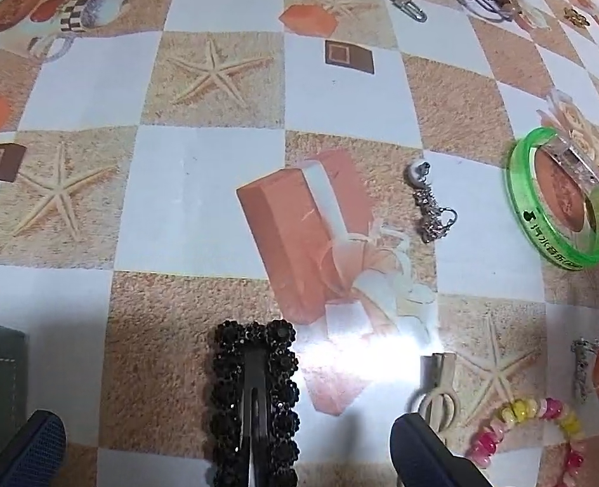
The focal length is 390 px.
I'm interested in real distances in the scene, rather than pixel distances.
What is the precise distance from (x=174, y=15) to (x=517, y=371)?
242mm

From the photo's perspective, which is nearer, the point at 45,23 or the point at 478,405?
the point at 478,405

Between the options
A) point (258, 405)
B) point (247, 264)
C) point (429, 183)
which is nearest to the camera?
point (258, 405)

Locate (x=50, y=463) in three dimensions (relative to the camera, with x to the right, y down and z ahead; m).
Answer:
(-0.065, 0.058, 0.077)

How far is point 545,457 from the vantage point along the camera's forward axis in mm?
137

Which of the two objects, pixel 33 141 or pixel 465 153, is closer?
pixel 33 141

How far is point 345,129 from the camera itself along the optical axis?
169 millimetres

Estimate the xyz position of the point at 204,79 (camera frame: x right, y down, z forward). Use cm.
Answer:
(-4.1, -7.8, 16.8)

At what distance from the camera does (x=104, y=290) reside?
0.427 ft

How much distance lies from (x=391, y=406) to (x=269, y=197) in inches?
3.61

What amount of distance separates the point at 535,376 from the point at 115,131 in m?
0.215

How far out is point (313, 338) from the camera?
5.42 inches

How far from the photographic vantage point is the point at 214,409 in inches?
4.86

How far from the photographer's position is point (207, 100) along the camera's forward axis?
0.164 metres

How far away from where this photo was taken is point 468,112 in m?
0.188

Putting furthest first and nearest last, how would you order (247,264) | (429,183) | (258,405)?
(429,183)
(247,264)
(258,405)

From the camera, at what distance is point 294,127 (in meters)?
0.165

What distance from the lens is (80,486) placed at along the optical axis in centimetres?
10.5

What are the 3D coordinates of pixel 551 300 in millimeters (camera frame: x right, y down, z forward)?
(125, 22, 162)

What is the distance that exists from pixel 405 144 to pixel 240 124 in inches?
2.90

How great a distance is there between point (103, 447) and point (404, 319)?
122 mm

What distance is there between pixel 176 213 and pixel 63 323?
60mm

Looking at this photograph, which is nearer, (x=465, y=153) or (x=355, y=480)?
(x=355, y=480)
